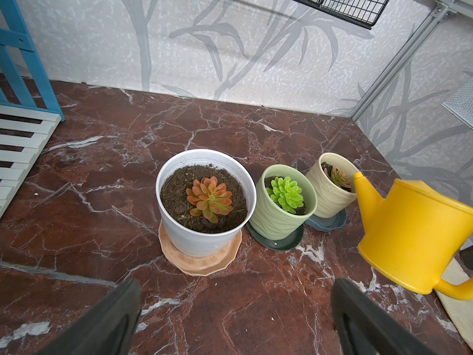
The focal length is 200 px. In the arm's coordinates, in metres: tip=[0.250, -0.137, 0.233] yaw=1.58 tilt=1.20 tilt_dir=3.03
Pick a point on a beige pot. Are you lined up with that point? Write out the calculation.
Beige pot: at (334, 197)
Spot straight below the gripper: (182, 334)
Offset right in the image ≈ 0.245 m
Offset up in the image ≈ 0.196 m
Image right, in the arm's axes = (cos(yaw), sin(yaw)) = (cos(1.58), sin(1.58)) = (-0.009, 1.000)
Image up, in the arm's axes = (-sin(yaw), cos(yaw)) = (-1.000, -0.009)
Move = offset right × image right + offset up × image up = 0.245 × (-0.009, 1.000) + 0.196 × (-1.000, -0.009) = (-0.198, 0.243) m
Target = tip + move = (0.250, -0.137) + (-0.198, 0.243) = (0.052, 0.106) m
Length of the move = √((-0.198)² + 0.243²) = 0.313 m
Lined up (within 0.02 m)? 0.313 ≥ 0.02, so no
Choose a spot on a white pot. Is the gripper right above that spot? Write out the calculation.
White pot: at (194, 243)
Spot straight below the gripper: (182, 334)
Offset right in the image ≈ -0.009 m (measured parallel to the ground, though from here the point appears right of the landing spot)
Offset up in the image ≈ 0.074 m
Image right, in the arm's axes = (cos(yaw), sin(yaw)) = (cos(1.58), sin(1.58)) = (-0.009, 1.000)
Image up, in the arm's axes = (-sin(yaw), cos(yaw)) = (-1.000, -0.009)
Move = offset right × image right + offset up × image up = -0.009 × (-0.009, 1.000) + 0.074 × (-1.000, -0.009) = (-0.074, -0.010) m
Target = tip + move = (0.250, -0.137) + (-0.074, -0.010) = (0.176, -0.147) m
Length of the move = √((-0.074)² + (-0.010)²) = 0.075 m
Lined up (within 0.02 m)? 0.075 ≥ 0.02, so no
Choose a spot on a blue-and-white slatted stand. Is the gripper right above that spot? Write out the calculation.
Blue-and-white slatted stand: at (37, 138)
Spot straight below the gripper: (182, 334)
Offset right in the image ≈ -0.288 m
Offset up in the image ≈ 0.245 m
Image right, in the arm's axes = (cos(yaw), sin(yaw)) = (cos(1.58), sin(1.58)) = (-0.009, 1.000)
Image up, in the arm's axes = (-sin(yaw), cos(yaw)) = (-1.000, -0.009)
Move = offset right × image right + offset up × image up = -0.288 × (-0.009, 1.000) + 0.245 × (-1.000, -0.009) = (-0.242, -0.290) m
Target = tip + move = (0.250, -0.137) + (-0.242, -0.290) = (0.008, -0.427) m
Length of the move = √((-0.242)² + (-0.290)²) = 0.378 m
Lined up (within 0.02 m)? 0.378 ≥ 0.02, so no
